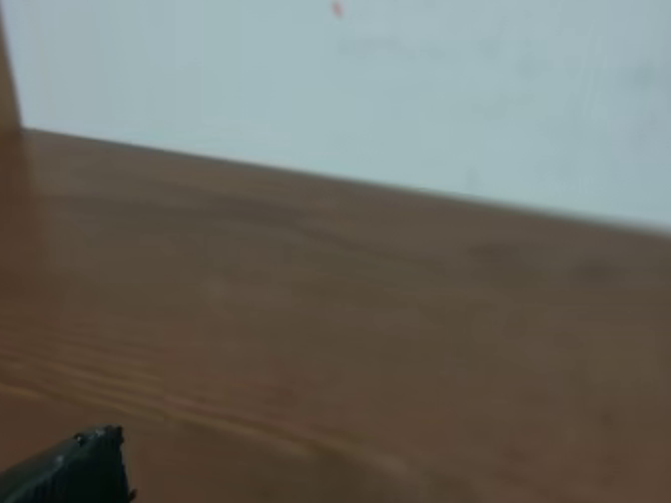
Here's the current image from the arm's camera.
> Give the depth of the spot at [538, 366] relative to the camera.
Around 42.2 centimeters.
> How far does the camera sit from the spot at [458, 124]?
Around 60.1 centimeters.
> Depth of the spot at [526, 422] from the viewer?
Around 37.6 centimeters.
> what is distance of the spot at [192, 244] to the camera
Around 54.8 centimeters.
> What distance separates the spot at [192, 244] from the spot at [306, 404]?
Around 20.9 centimeters.
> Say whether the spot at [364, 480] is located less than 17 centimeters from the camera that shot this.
No.
